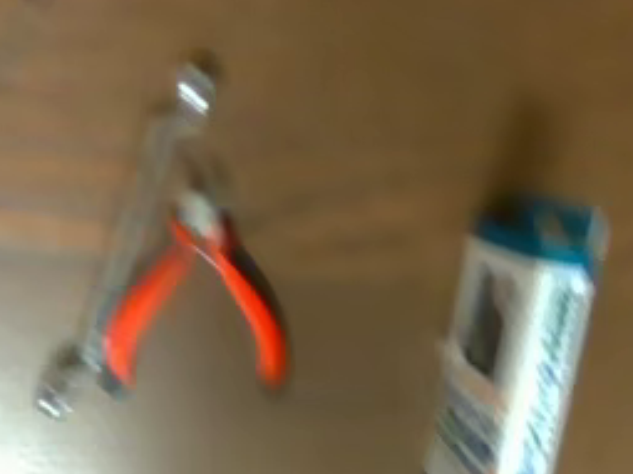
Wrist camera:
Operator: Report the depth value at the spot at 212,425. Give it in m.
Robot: 0.372
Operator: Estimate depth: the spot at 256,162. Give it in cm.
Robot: 36.1
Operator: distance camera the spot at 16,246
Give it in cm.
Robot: 34.5
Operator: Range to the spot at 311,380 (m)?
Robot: 0.379
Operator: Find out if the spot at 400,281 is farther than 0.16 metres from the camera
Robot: Yes.
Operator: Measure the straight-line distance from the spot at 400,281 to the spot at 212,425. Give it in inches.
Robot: 4.4
